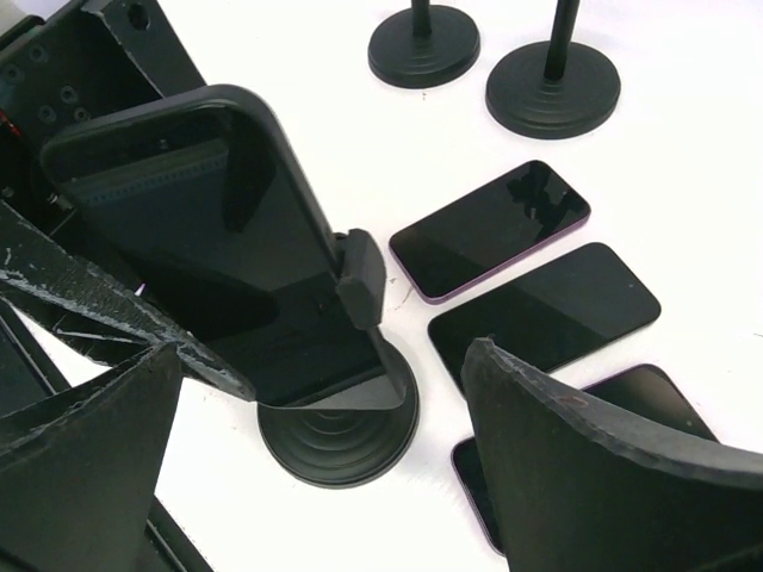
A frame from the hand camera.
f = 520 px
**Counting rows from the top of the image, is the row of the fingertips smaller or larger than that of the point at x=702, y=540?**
Smaller

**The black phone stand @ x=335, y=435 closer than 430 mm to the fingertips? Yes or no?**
Yes

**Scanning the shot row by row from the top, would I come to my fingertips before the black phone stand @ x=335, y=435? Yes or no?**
Yes

